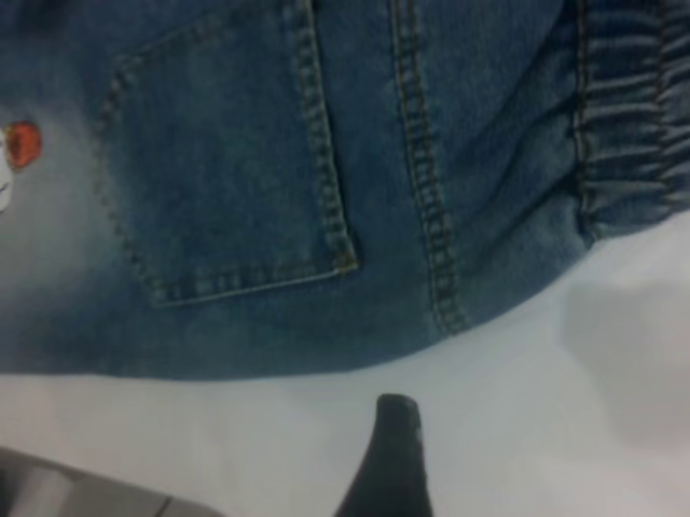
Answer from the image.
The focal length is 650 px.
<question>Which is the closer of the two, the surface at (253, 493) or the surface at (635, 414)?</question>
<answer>the surface at (635, 414)</answer>
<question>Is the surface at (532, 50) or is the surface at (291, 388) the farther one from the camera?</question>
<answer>the surface at (291, 388)</answer>
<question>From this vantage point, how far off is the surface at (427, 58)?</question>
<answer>224 millimetres</answer>
